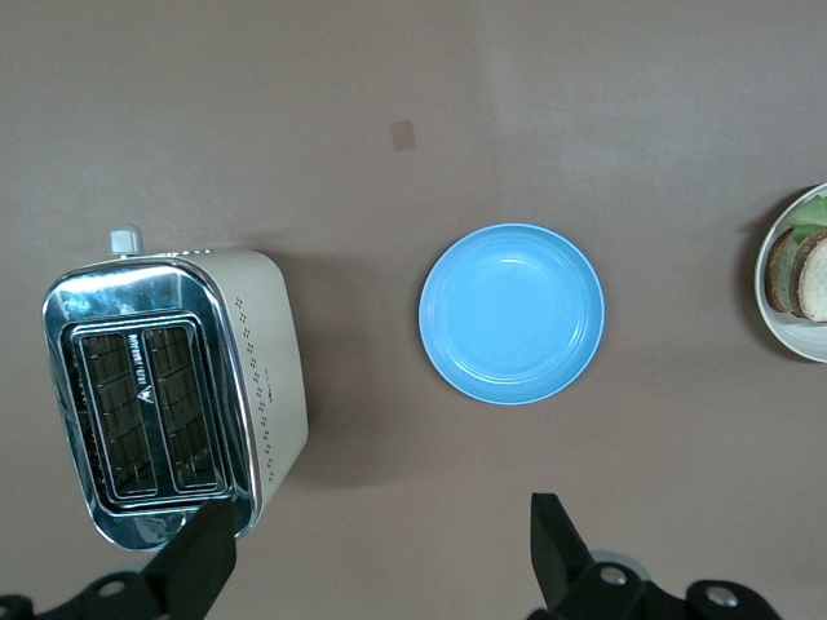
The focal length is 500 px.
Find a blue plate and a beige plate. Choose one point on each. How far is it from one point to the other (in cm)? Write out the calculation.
Blue plate: pixel (512, 313), depth ~ 55.4 cm
Beige plate: pixel (765, 291), depth ~ 54.2 cm
Offset in the image plane ~ 27.7 cm
Depth offset = 55.4 - 54.2 = 1.2 cm
Straight-line distance = sqrt(offset in the image plane**2 + depth offset**2) = sqrt(27.7**2 + 1.2**2) = 27.7 cm
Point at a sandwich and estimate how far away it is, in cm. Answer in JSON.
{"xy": [801, 274], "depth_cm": 50.1}
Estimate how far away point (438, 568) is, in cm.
61.9
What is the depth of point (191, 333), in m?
0.389
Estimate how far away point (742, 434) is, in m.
0.577
